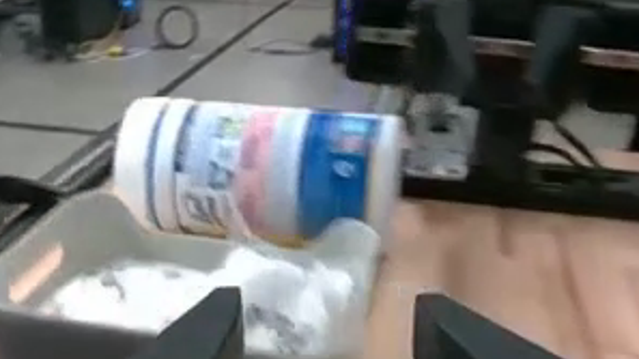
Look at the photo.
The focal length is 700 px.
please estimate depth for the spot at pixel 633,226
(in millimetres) 605mm
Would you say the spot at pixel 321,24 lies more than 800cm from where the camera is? no
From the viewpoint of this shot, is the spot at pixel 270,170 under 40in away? yes
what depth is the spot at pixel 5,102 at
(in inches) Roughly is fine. 133in
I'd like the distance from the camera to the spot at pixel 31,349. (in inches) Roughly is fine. 13in
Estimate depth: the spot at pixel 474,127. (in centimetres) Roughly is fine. 64cm
